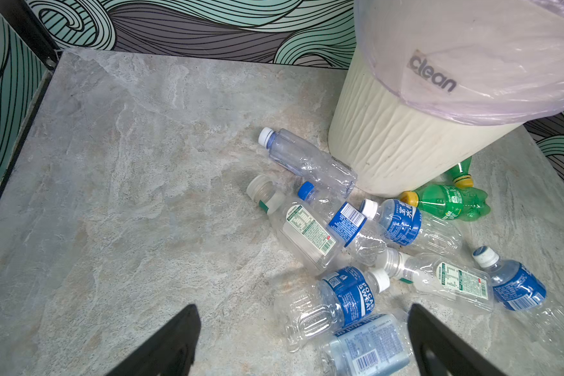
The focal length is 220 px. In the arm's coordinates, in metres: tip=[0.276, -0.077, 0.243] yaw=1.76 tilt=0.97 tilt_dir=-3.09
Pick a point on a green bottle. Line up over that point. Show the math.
Green bottle: pixel (451, 202)
Going straight down, the gripper lands at: (270, 313)
Error right in the image ≈ 0.296 m
Error up in the image ≈ 0.153 m
Image right, in the arm's axes = (cos(yaw), sin(yaw)) = (cos(1.76), sin(1.76)) = (-0.188, 0.982)
Image up, in the arm's axes = (-sin(yaw), cos(yaw)) = (-0.982, -0.188)
Move = error right × image right + error up × image up = 0.296 × (-0.188, 0.982) + 0.153 × (-0.982, -0.188) = (-0.206, 0.262) m
Target = tip + move = (0.276, -0.077) + (-0.206, 0.262) = (0.070, 0.185) m
Distance to move = √((-0.206)² + 0.262²) = 0.333 m
Lined up before the move (within 0.02 m)? 0.333 ≥ 0.02, so no
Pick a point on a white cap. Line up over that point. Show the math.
White cap: pixel (485, 256)
Going straight down, the gripper lands at: (270, 313)
Error right in the image ≈ 0.353 m
Error up in the image ≈ 0.075 m
Image right, in the arm's axes = (cos(yaw), sin(yaw)) = (cos(1.76), sin(1.76)) = (-0.188, 0.982)
Image up, in the arm's axes = (-sin(yaw), cos(yaw)) = (-0.982, -0.188)
Move = error right × image right + error up × image up = 0.353 × (-0.188, 0.982) + 0.075 × (-0.982, -0.188) = (-0.140, 0.333) m
Target = tip + move = (0.276, -0.077) + (-0.140, 0.333) = (0.136, 0.256) m
Distance to move = √((-0.140)² + 0.333²) = 0.361 m
Lined up before the move (within 0.02 m)? 0.361 ≥ 0.02, so no
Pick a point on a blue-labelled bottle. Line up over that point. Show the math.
Blue-labelled bottle: pixel (519, 290)
Going straight down, the gripper lands at: (270, 313)
Error right in the image ≈ 0.378 m
Error up in the image ≈ 0.023 m
Image right, in the arm's axes = (cos(yaw), sin(yaw)) = (cos(1.76), sin(1.76)) = (-0.188, 0.982)
Image up, in the arm's axes = (-sin(yaw), cos(yaw)) = (-0.982, -0.188)
Move = error right × image right + error up × image up = 0.378 × (-0.188, 0.982) + 0.023 × (-0.982, -0.188) = (-0.094, 0.367) m
Target = tip + move = (0.276, -0.077) + (-0.094, 0.367) = (0.182, 0.290) m
Distance to move = √((-0.094)² + 0.367²) = 0.379 m
Lined up before the move (within 0.02 m)? 0.379 ≥ 0.02, so no
